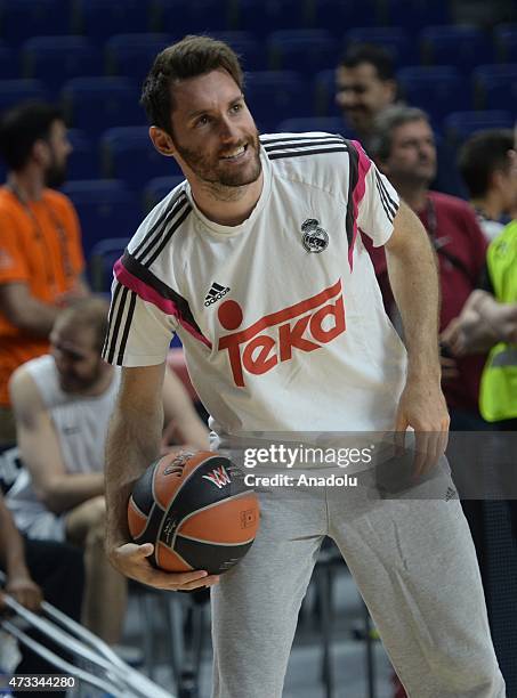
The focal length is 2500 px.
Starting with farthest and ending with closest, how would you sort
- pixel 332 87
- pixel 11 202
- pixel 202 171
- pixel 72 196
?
pixel 332 87
pixel 72 196
pixel 11 202
pixel 202 171

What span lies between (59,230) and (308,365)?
5819 mm

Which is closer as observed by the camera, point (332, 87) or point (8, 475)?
point (8, 475)

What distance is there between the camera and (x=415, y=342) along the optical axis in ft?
18.0

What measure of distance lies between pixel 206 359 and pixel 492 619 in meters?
2.16

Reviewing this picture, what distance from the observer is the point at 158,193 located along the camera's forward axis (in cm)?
1420

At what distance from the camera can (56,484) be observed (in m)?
8.92

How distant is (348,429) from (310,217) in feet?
1.58

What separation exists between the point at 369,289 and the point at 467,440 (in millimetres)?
2274

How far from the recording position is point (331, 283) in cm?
535

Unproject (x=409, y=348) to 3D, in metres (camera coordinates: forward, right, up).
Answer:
(5.51, 0.33, 0.00)

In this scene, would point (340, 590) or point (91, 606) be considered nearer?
point (91, 606)

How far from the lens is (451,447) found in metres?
7.64

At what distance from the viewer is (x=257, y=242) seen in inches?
208

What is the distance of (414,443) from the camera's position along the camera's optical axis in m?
5.46

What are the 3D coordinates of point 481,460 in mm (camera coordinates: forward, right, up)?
(7469, 666, -333)

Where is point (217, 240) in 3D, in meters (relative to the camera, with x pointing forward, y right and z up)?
(5.30, -0.09, 0.23)

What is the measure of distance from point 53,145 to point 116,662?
15.5ft

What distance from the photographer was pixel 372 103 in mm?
10985

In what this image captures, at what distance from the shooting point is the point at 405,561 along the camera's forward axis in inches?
212

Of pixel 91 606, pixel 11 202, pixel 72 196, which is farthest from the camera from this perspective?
pixel 72 196

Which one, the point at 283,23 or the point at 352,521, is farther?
the point at 283,23

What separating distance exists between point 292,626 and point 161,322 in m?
0.72
